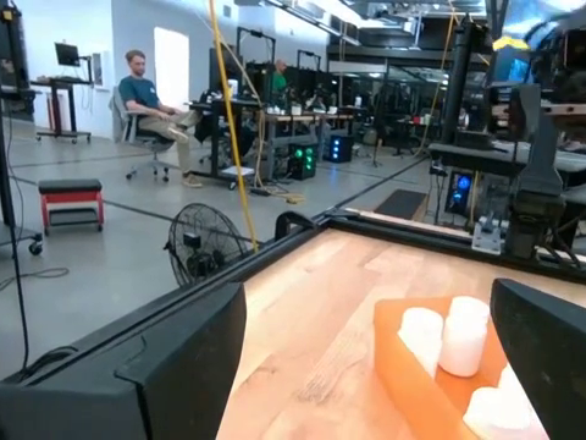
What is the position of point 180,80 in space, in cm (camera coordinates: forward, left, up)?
(569.0, 156.2, 195.2)

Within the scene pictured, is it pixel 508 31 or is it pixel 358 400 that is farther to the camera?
pixel 508 31

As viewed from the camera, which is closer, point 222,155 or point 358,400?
point 358,400

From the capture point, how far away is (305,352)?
1.335ft

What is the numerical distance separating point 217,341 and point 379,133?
18.301 feet

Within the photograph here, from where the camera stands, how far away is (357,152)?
18.778 feet

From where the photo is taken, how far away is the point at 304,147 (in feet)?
16.362

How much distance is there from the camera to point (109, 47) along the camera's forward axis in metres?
5.359

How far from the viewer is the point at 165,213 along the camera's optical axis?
355.3 cm

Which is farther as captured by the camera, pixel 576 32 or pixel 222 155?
pixel 222 155

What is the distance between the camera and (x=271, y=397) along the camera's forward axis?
0.344 metres

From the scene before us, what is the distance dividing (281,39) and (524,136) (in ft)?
18.103

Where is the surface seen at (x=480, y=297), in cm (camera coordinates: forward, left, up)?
(54.6, -27.0, -11.2)

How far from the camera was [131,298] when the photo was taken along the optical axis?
2167 millimetres

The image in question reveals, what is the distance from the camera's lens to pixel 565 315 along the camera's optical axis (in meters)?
0.075

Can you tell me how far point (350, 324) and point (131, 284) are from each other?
2109mm

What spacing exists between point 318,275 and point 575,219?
806 millimetres
